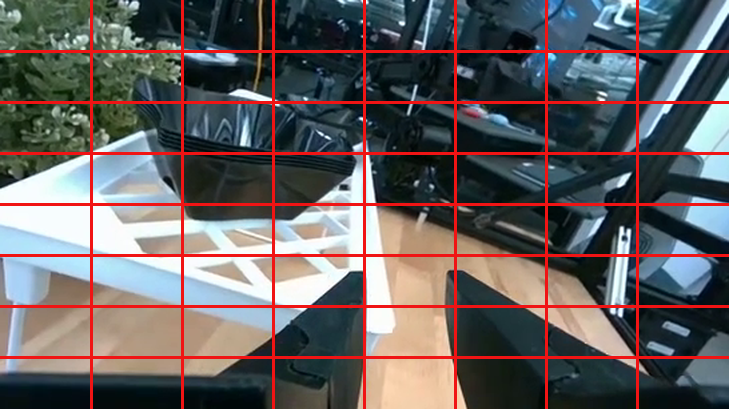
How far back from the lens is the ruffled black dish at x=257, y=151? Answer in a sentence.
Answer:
Its depth is about 6.6 inches.
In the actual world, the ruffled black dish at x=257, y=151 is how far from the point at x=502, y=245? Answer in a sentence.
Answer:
My estimate is 27.1 inches.
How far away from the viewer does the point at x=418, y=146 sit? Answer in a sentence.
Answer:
The point at x=418, y=146 sits about 27.9 inches away.
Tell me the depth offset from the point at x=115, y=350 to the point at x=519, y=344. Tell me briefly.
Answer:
Roughly -8.1 inches.
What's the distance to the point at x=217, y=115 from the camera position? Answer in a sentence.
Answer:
Its depth is about 9.1 inches.
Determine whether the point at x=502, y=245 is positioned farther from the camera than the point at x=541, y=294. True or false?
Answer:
true
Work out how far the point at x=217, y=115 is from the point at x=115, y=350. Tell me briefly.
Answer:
6.8 inches or so.
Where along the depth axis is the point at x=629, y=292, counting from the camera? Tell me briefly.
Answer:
Roughly 31.2 inches.
